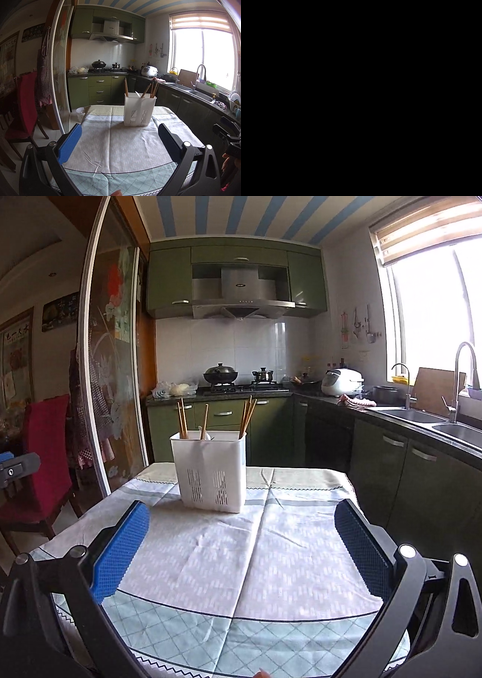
Operator: Measure how far the spoon seen at column 137, row 93 and the spot at pixel column 173, row 106 are from each other.
Robot: 0.86 metres.
Operator: Estimate the camera's range to the table seen at column 128, row 152.
Robot: 0.30 metres.
Operator: Estimate the camera's range to the spoon seen at column 137, row 93.
Robot: 0.43 metres.
Operator: Who is nearer to the camera, the spot at pixel column 173, row 106 or the spot at pixel column 111, row 24?
Robot: The spot at pixel column 173, row 106.
Operator: Does the white utensil holder seen at column 139, row 109 fall at a range of less than 1 metre from the camera?
Robot: Yes.
Operator: closest to cam between the spot at pixel column 49, row 123 and the spot at pixel column 175, row 63?
Robot: The spot at pixel column 49, row 123.
Operator: Is the spot at pixel column 179, row 38 nearer than 2.4 metres to the camera or not?
Robot: Yes.
Operator: distance from camera to the spot at pixel column 160, row 71?
Robot: 1.82 metres.
